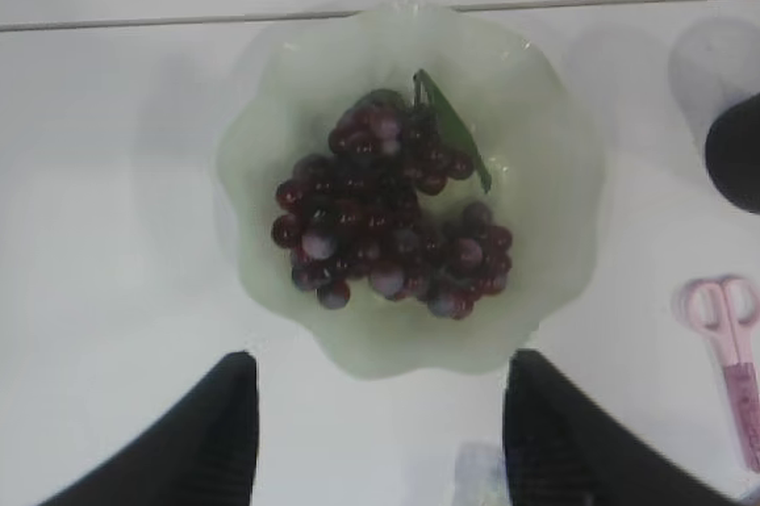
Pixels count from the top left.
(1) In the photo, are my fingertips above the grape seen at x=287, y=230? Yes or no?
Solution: no
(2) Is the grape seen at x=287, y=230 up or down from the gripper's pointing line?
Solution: down
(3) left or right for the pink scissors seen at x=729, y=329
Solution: right
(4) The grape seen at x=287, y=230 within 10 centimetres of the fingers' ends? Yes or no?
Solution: no
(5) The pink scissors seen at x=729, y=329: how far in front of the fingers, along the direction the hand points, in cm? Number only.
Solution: 26.4
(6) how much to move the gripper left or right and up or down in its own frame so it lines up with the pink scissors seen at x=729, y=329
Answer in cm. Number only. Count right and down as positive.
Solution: (22.4, 13.8)
